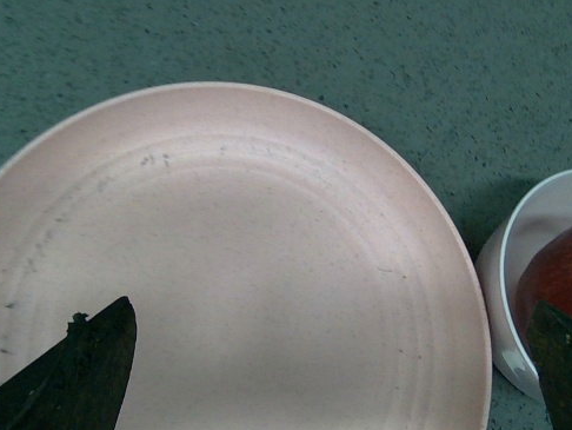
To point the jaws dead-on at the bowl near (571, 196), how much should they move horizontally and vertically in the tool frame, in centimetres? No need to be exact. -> Right 13 centimetres, then down 3 centimetres.
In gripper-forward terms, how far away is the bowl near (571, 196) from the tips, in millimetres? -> 130 millimetres.
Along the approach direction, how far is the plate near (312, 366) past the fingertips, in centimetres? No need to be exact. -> 7 centimetres.
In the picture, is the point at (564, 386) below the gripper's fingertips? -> Yes.
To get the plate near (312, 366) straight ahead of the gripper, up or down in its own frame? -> Down.
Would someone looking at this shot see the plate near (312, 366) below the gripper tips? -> Yes.
